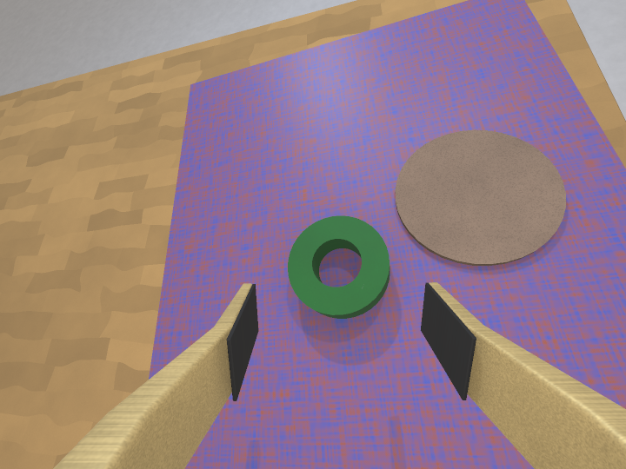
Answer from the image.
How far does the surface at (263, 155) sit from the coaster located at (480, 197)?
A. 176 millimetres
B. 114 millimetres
A. 176 millimetres
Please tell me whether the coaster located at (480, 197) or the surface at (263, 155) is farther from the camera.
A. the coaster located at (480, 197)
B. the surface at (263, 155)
B. the surface at (263, 155)
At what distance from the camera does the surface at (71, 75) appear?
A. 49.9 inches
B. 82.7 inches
B. 82.7 inches
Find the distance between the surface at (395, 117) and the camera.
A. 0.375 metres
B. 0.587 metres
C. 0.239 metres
C. 0.239 metres
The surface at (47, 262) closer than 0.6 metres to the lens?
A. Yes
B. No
A. Yes
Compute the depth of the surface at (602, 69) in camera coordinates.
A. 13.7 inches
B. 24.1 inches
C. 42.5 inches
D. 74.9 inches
C. 42.5 inches
